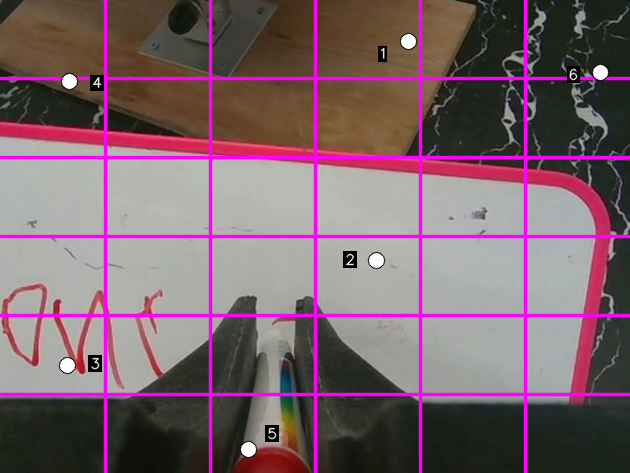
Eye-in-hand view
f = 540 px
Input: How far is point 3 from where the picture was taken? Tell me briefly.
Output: The z-distance from the camera to point 3 is 22.0 centimeters.
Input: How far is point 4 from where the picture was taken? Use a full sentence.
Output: The estimated depth of point 4 from the camera is 49.0 centimeters.
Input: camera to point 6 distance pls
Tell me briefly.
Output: The photo places point 6 at a depth of 45.7 centimeters.
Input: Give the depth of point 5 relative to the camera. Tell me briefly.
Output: The distance from the camera to point 5 is 8.4 centimeters.
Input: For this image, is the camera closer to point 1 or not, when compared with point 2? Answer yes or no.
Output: No.
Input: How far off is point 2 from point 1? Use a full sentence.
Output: The segment joining point 1 and point 2 has a length of 31.6 centimeters.
